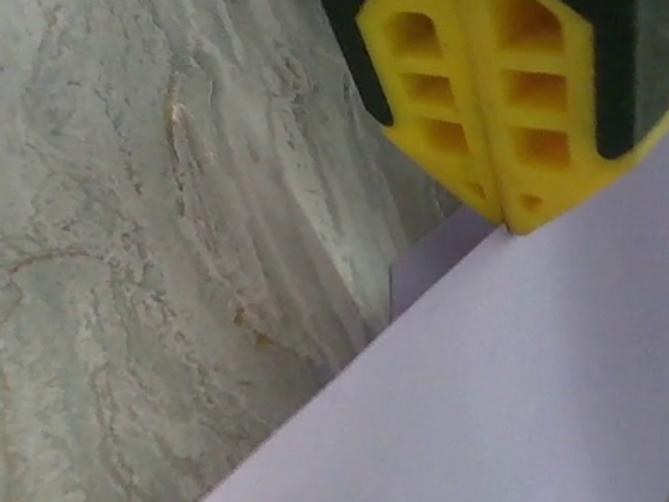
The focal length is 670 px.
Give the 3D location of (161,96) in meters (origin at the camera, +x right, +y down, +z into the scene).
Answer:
(-0.046, -0.040, 0.174)

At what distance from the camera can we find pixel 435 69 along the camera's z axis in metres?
0.117

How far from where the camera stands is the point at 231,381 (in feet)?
0.493

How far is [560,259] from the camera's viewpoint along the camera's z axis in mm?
156

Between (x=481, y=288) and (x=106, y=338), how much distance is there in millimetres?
80

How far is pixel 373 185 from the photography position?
0.637 feet

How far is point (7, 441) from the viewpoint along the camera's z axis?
0.123 metres

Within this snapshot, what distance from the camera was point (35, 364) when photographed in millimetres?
132

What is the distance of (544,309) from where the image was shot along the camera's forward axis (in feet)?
0.494

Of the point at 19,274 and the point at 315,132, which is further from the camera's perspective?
the point at 315,132

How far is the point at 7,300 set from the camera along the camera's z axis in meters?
0.135

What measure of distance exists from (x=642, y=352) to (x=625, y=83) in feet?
0.331

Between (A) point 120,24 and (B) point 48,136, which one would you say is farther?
(A) point 120,24

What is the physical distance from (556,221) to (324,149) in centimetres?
6.7

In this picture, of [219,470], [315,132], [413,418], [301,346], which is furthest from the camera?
[315,132]

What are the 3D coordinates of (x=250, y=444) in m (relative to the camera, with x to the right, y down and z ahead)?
(-0.019, 0.043, 0.146)

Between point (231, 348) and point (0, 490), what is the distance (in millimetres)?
58

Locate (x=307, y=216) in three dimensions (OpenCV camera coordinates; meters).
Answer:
(-0.008, -0.009, 0.179)

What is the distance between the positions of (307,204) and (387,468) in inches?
3.31

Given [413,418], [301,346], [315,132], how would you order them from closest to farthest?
[413,418] → [301,346] → [315,132]

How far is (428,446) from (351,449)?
0.75 inches

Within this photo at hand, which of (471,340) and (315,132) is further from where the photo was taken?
(315,132)

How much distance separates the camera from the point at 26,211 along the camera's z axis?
0.145 metres
